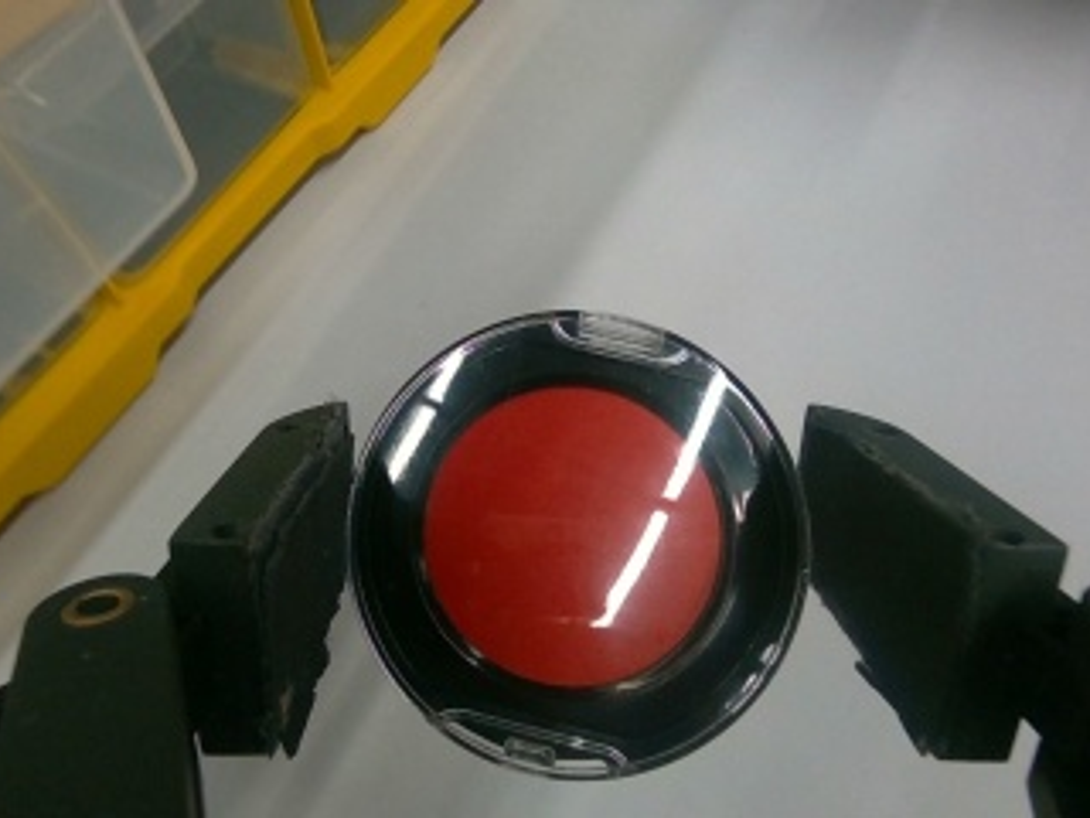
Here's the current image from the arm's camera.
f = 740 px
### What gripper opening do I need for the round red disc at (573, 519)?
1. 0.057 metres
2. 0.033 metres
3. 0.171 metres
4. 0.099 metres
2

